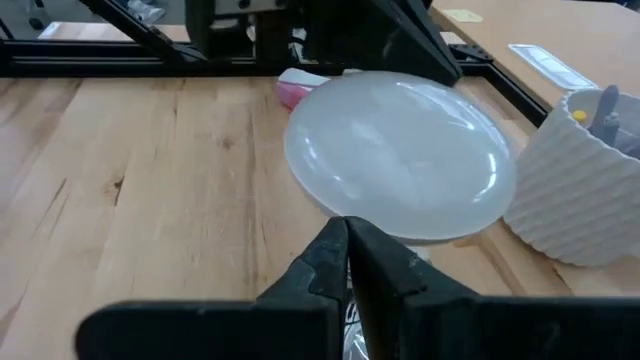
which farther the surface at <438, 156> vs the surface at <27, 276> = the surface at <27, 276>
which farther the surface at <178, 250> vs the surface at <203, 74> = the surface at <203, 74>
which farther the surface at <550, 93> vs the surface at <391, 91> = the surface at <550, 93>
